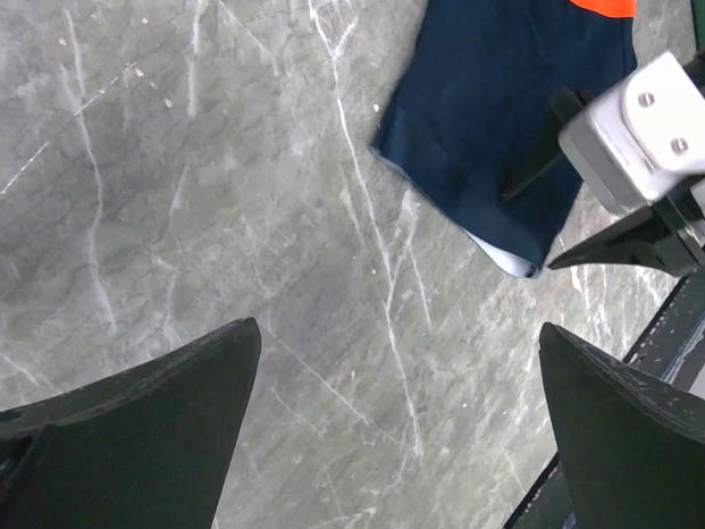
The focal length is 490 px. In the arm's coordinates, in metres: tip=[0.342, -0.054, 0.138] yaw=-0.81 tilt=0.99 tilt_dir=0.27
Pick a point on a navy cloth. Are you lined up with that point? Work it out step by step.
Navy cloth: at (508, 51)
Going straight down, the gripper lands at: (260, 296)
Error right in the picture ≈ 0.163 m
Error up in the picture ≈ 0.157 m
Picture right, in the arm's axes = (cos(yaw), sin(yaw)) = (cos(-0.81), sin(-0.81)) = (0.689, -0.724)
Picture up, in the arm's axes = (-sin(yaw), cos(yaw)) = (0.724, 0.689)
Move = error right · picture right + error up · picture up = 0.163 · (0.689, -0.724) + 0.157 · (0.724, 0.689) = (0.226, -0.010) m
New position = tip + move = (0.342, -0.054) + (0.226, -0.010) = (0.568, -0.064) m
Length of the move = √(0.226² + (-0.010)²) = 0.226 m
Lined up (within 0.02 m)? 0.226 ≥ 0.02, so no
